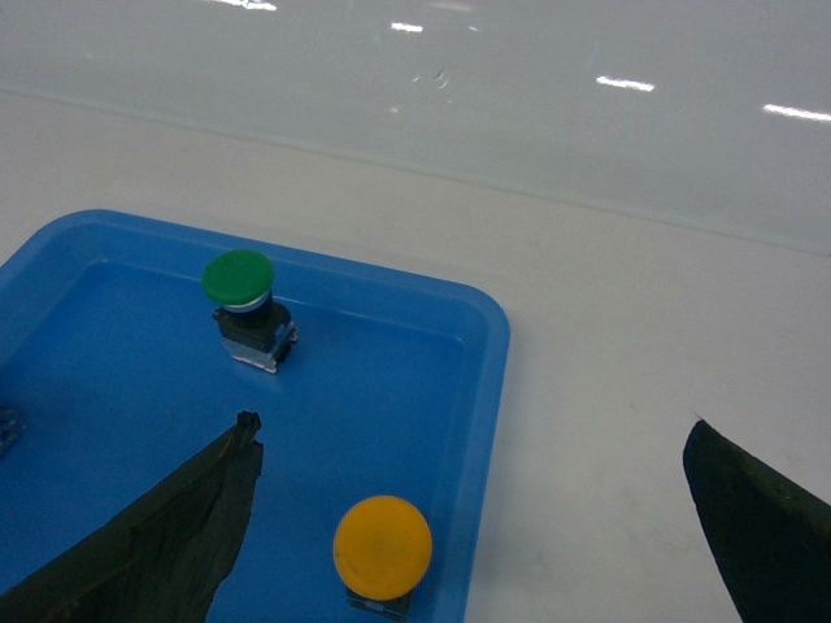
* **the green button located at (x=239, y=277) side relative to gripper (left/right):** Left
* **sideways move to the yellow button located at (x=381, y=545):** Left: 3cm
* **the green button located at (x=239, y=277) approach-axis distance ahead of gripper:** 17cm
* **Camera frame vertical offset sign from the tool axis for the yellow button located at (x=381, y=545):** Down
* **the yellow button located at (x=381, y=545) z distance from camera:** 20cm
